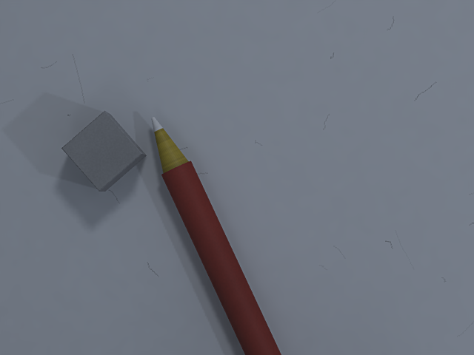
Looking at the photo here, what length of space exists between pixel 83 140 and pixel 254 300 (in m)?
0.10

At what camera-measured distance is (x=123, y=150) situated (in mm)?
475

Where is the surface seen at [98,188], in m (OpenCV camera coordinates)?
(-0.056, 0.004, 0.475)

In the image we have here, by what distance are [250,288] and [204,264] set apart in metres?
0.02

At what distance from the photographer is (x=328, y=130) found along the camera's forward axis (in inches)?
19.62

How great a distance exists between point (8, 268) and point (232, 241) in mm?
96

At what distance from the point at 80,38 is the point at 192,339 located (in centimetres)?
13.7

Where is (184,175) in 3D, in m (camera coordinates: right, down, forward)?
(-0.022, -0.001, 0.484)

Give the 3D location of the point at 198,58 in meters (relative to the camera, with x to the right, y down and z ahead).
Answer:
(-0.017, -0.051, 0.499)

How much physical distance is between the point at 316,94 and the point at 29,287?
0.15m

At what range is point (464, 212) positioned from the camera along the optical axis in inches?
19.60

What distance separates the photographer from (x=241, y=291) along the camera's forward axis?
1.589 feet

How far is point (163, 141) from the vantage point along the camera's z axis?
488mm

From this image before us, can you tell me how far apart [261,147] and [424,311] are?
0.10m

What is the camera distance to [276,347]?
48.8 centimetres

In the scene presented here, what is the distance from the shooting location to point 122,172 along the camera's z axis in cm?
48.2

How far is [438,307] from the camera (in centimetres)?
49.7

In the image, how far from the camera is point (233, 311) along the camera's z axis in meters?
0.48
